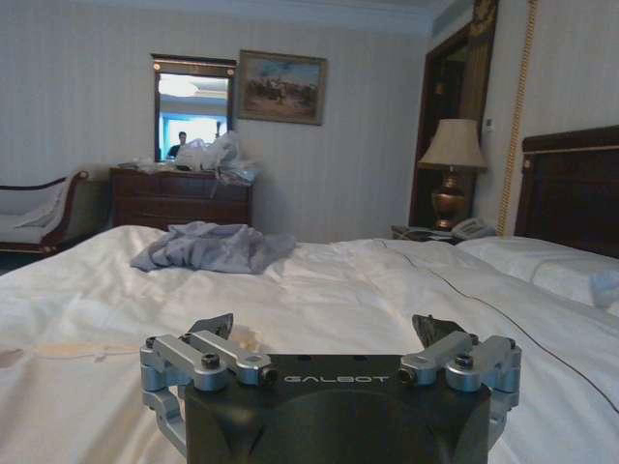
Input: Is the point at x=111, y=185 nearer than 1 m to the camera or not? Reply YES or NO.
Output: NO
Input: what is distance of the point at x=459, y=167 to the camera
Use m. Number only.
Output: 2.38
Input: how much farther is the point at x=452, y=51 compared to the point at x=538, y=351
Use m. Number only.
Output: 2.58
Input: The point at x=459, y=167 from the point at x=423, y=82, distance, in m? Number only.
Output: 1.68
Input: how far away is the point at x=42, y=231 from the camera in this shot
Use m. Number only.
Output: 2.88
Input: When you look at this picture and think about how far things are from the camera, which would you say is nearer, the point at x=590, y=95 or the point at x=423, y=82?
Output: point at x=590, y=95
